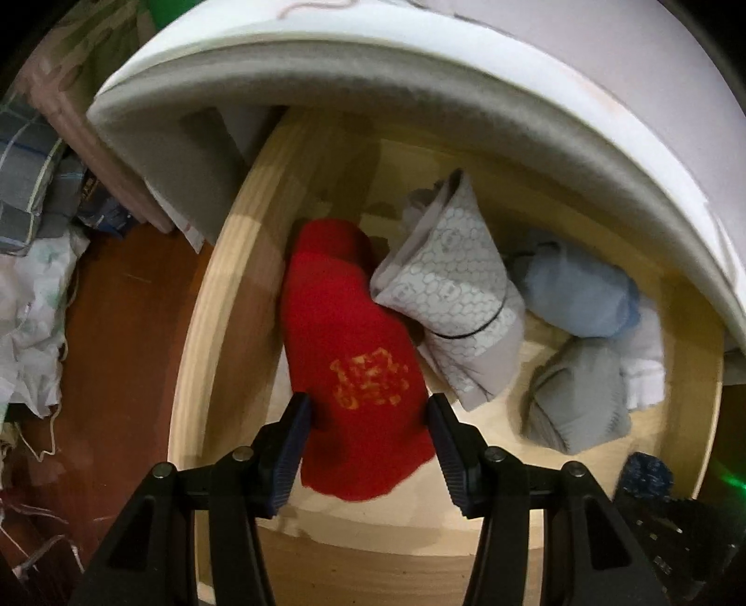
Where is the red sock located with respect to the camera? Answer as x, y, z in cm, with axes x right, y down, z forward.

(-0.8, 1.3, 11.8)

